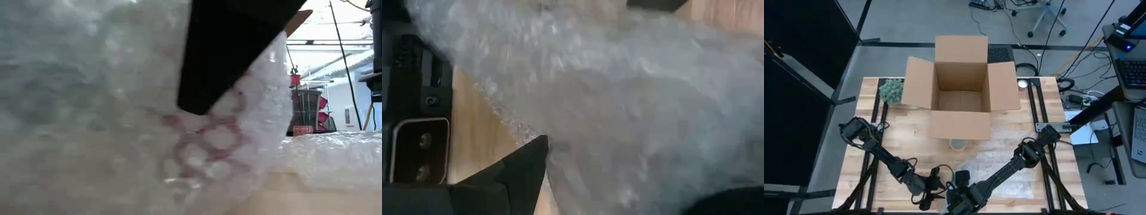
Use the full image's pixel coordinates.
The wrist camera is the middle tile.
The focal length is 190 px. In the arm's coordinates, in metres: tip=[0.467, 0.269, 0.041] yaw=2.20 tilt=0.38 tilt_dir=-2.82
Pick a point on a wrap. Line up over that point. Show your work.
Wrap: pixel (621, 89)
Going straight down, the gripper lands at: (583, 134)
Offset right in the picture ≈ 0.030 m
Offset up in the picture ≈ 0.033 m
Picture right, in the arm's axes = (cos(yaw), sin(yaw)) = (cos(2.20), sin(2.20)) = (-0.589, 0.808)
Picture up, in the arm's axes = (-sin(yaw), cos(yaw)) = (-0.808, -0.589)
Move = offset right × picture right + offset up × picture up = 0.030 × (-0.589, 0.808) + 0.033 × (-0.808, -0.589) = (-0.044, 0.005) m
New position = tip + move = (0.467, 0.269) + (-0.044, 0.005) = (0.423, 0.274) m
Length of the move = √((-0.044)² + 0.005²) = 0.044 m
Lined up to begin with (within 0.02 m)? 0.044 ≥ 0.02, so no
